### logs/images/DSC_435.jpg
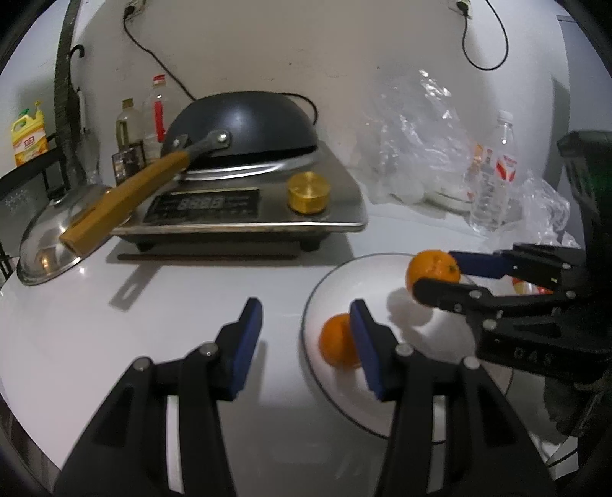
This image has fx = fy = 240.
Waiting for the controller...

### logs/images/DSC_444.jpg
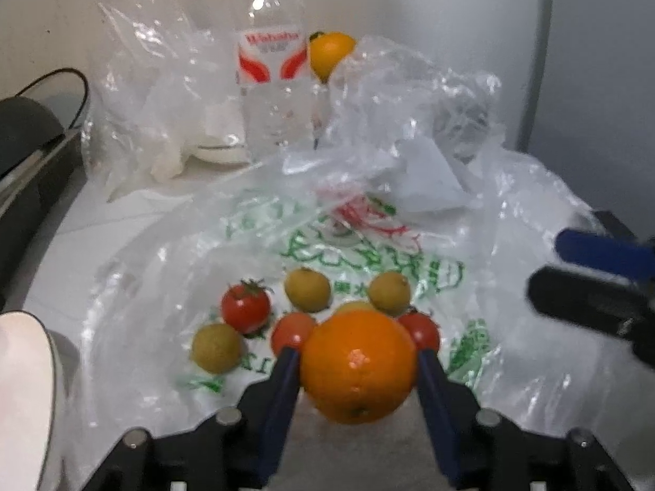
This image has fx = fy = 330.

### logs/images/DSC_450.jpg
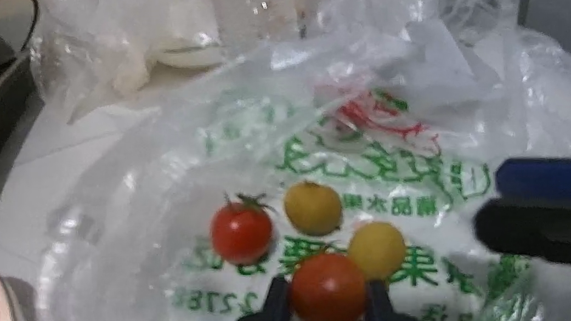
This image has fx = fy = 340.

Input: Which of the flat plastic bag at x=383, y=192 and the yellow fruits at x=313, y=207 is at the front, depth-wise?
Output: Comparing how far the flat plastic bag at x=383, y=192 and the yellow fruits at x=313, y=207 are from the camera, the nearer is the yellow fruits.
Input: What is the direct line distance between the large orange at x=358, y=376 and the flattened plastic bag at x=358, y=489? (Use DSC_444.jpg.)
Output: The actual distance between the large orange at x=358, y=376 and the flattened plastic bag at x=358, y=489 is close to 2.4 in.
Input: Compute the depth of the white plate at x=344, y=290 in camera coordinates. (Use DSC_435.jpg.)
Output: Along the camera's viewing axis, the white plate at x=344, y=290 is 7.7 in out.
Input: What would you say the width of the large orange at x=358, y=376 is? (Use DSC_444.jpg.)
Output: The estimated width of the large orange at x=358, y=376 is 1.7 in.
